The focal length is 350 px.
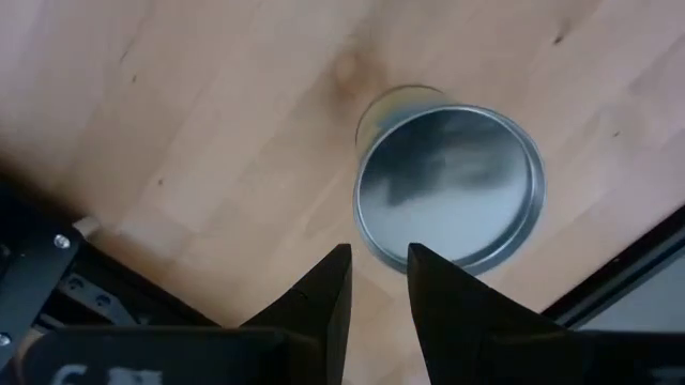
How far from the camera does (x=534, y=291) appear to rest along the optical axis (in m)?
0.259

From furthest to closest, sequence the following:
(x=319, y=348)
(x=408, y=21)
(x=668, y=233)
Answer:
1. (x=668, y=233)
2. (x=408, y=21)
3. (x=319, y=348)

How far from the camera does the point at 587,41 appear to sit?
19.1cm

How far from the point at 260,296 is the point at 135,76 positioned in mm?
171

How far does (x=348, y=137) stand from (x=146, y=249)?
0.555 feet

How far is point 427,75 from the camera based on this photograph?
0.657 ft

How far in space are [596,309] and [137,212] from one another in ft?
1.120

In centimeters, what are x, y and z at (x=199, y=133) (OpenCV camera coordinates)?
(-9.2, -4.0, 21.7)

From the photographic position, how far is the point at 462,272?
0.272 ft

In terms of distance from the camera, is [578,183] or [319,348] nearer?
[319,348]

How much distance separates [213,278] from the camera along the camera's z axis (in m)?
0.259

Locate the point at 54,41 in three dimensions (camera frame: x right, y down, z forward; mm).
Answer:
(-168, -89, 197)

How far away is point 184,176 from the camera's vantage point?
228 millimetres

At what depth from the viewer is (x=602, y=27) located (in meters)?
0.188

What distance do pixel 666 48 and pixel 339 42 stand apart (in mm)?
183

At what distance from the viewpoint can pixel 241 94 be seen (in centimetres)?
20.7

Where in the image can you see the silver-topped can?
(450, 187)

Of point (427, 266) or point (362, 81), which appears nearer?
point (427, 266)
